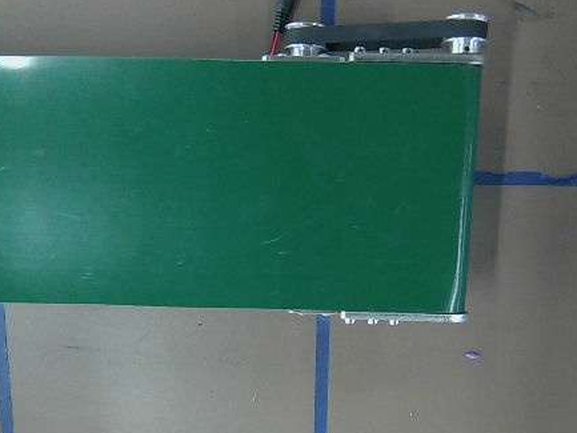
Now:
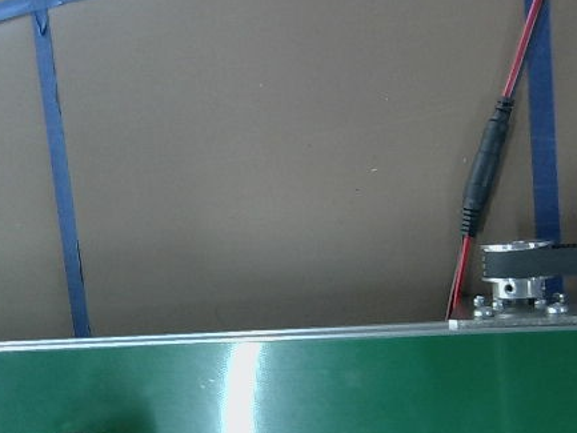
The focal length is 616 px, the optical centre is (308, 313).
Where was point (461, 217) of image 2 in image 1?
[275, 18]
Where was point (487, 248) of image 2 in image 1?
[288, 26]
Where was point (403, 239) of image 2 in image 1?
[236, 31]
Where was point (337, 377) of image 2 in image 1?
[191, 89]
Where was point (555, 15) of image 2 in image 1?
out of view
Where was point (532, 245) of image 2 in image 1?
[314, 24]
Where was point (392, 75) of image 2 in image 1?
out of view
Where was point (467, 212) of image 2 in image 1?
[278, 14]
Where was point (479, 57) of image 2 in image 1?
out of view
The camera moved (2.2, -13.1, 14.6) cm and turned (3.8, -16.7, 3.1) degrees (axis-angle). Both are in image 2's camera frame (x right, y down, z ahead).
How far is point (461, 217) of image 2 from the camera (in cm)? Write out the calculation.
Match in image 1: (275, 18)
Lens distortion: small
Without the rotation = (275, 18) rotated by (-3.8, 16.7, -3.1) degrees = (441, 58)
Parallax in y = 58 - 217 = -159 px
Pixels from centre = 58 - 313 = -255 px
Depth = (focal length * move down - pixels from centre * move ahead) / parallax = (616 * (-13.1) - (-255) * 14.6) / (-159) = (-8069.6 - (-3723)) / (-159) = -4346.6 / (-159) = 27.3 cm
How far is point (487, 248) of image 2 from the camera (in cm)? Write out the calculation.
Match in image 1: (288, 26)
Lens distortion: small
Without the rotation = (288, 26) rotated by (-3.8, 16.7, -3.1) degrees = (454, 63)
Parallax in y = 63 - 248 = -185 px
Pixels from centre = 63 - 313 = -250 px
Depth = (focal length * move down - pixels from centre * move ahead) / parallax = (616 * (-13.1) - (-250) * 14.6) / (-185) = (-8069.6 - (-3650)) / (-185) = -4419.6 / (-185) = 23.9 cm
